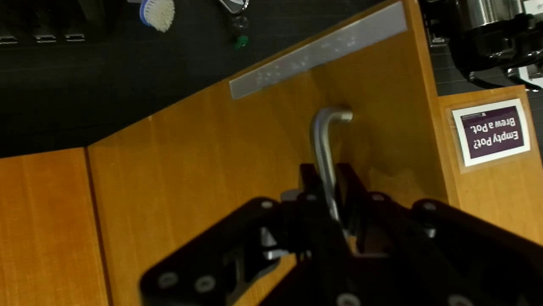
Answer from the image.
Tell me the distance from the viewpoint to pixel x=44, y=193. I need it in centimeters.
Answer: Roughly 41.6 cm from the viewpoint.
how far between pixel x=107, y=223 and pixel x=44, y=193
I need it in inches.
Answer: That's roughly 3.8 in.
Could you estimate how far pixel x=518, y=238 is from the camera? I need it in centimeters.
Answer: About 10.3 cm.
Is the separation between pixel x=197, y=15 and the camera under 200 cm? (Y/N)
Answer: Y
